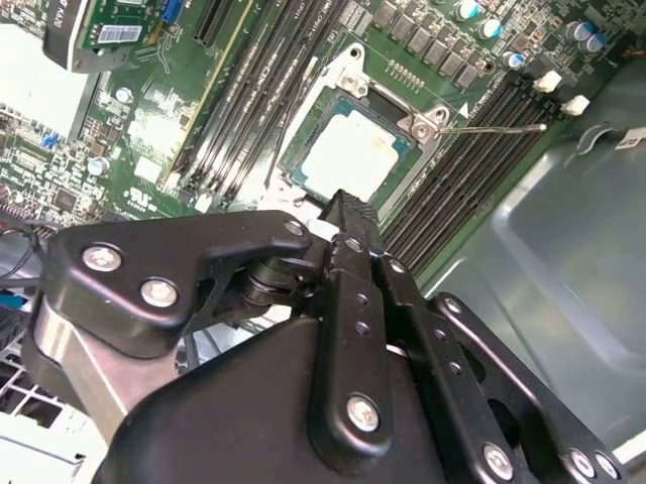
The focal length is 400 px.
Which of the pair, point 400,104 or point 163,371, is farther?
point 400,104

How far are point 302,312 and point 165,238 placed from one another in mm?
49

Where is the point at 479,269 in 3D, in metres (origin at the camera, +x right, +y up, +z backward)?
(0.092, -0.018, -0.231)

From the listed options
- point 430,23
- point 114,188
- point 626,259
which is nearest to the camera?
point 626,259

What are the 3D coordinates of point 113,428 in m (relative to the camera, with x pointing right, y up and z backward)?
(-0.032, -0.029, -0.061)

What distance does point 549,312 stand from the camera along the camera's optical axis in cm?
17.4

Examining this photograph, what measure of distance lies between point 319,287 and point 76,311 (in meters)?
0.06

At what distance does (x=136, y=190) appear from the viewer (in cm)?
24.0

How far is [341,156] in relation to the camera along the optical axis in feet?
0.72

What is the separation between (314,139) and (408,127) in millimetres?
52

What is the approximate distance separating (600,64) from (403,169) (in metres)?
0.11

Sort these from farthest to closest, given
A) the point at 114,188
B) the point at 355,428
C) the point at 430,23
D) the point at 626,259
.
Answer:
the point at 114,188 > the point at 430,23 > the point at 626,259 > the point at 355,428

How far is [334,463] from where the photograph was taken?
2.37 inches

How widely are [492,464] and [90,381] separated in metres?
0.07

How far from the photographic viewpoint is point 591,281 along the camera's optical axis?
165mm

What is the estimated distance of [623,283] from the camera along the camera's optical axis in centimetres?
15.3

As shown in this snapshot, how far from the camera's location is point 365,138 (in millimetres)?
217

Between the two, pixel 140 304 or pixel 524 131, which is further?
pixel 524 131

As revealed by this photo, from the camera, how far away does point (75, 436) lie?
9.10 inches

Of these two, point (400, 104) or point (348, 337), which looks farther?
point (400, 104)

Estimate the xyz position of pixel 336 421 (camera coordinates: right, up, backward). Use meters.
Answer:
(0.002, -0.028, -0.061)

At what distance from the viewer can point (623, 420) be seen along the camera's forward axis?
12.4 cm

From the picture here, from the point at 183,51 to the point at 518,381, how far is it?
0.685 ft
